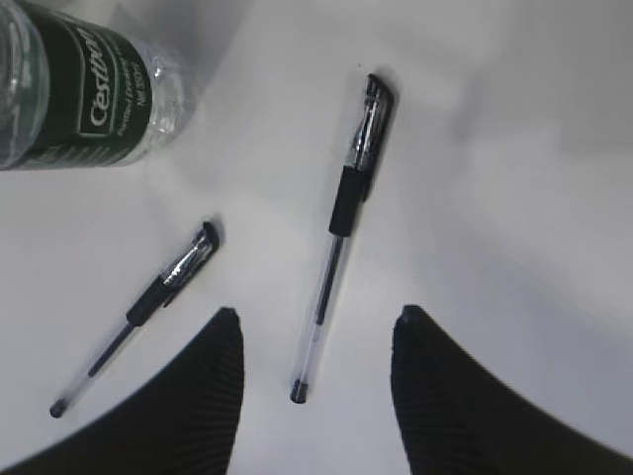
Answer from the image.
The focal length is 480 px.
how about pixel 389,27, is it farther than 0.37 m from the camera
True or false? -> False.
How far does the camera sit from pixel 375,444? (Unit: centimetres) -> 22.7
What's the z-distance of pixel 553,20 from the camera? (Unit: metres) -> 0.180
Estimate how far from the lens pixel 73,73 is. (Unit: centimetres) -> 16.5
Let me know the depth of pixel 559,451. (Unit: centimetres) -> 6.3
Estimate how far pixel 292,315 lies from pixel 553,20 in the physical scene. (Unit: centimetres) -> 16.2
